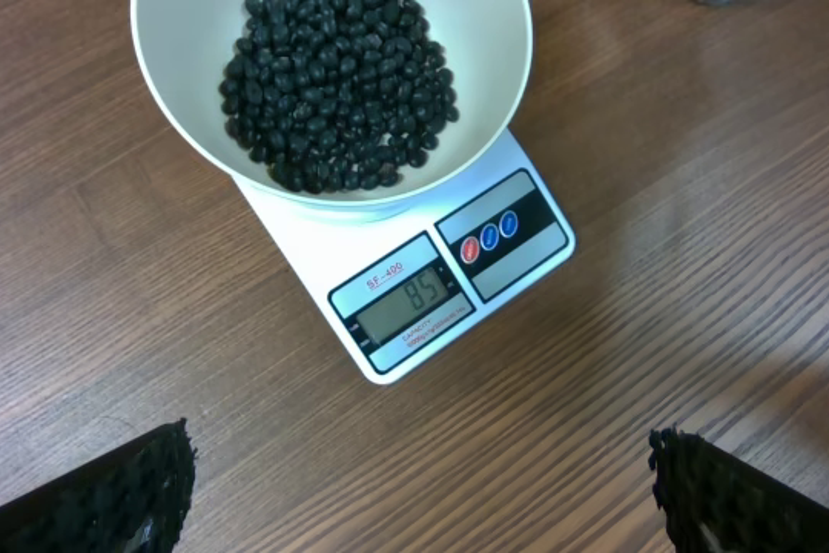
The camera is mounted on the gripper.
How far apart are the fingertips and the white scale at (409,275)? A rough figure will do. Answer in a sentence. The white scale lies roughly 19 centimeters from the fingertips.
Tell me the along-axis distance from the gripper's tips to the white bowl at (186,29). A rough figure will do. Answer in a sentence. Looking down the gripper's axis, the fingertips are behind the white bowl by 19 centimeters.
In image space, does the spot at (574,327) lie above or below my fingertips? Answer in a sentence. In the 2D image, the spot at (574,327) is above the fingertips.
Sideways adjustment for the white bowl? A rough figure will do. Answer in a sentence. The lateral move that lines the hand up with the white bowl is 12 centimeters left.
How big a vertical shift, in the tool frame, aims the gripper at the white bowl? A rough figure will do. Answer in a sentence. In tool coordinates, the vertical delta from the gripper's pointing axis to the white bowl is 7 centimeters up.
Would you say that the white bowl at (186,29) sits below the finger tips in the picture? No.
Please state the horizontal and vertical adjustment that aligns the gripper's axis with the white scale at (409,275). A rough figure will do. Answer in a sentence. Aligning the claw with the white scale at (409,275) in gripper coordinates takes 1 centimeter left and 5 centimeters down.
